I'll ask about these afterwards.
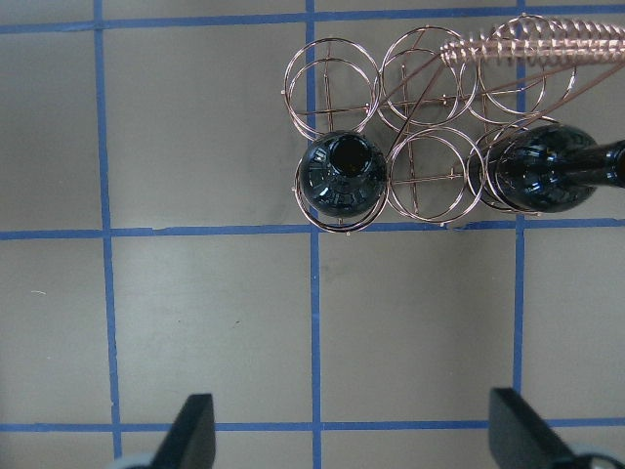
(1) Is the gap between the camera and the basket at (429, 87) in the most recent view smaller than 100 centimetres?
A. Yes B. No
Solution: A
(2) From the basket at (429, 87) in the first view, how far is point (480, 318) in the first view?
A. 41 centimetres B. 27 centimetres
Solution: B
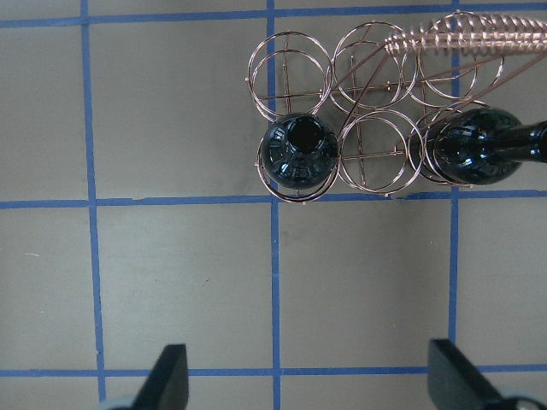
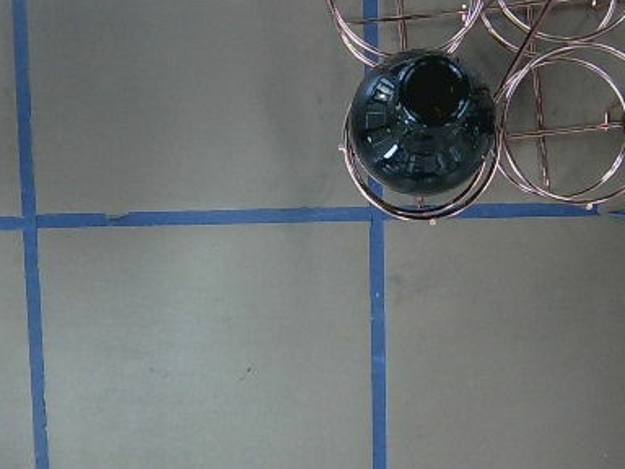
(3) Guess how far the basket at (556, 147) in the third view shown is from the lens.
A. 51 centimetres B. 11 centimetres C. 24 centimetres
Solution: A
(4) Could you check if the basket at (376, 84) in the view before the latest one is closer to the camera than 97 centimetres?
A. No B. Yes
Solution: B
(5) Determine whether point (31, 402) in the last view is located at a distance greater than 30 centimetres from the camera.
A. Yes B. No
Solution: A
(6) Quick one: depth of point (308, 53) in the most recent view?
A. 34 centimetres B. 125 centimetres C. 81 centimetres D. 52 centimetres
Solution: D
